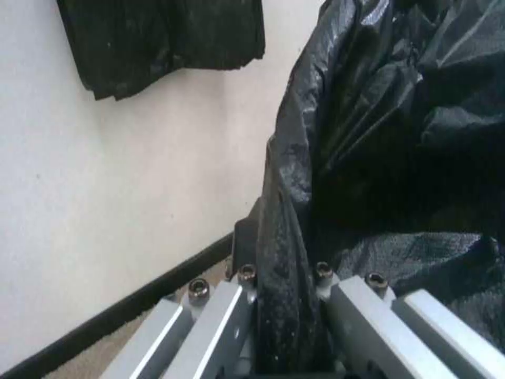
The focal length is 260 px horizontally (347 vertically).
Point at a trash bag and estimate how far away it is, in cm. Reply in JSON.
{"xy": [127, 43], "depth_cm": 38.7}
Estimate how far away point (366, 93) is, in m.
0.155
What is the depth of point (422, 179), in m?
0.179
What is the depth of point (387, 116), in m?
0.155
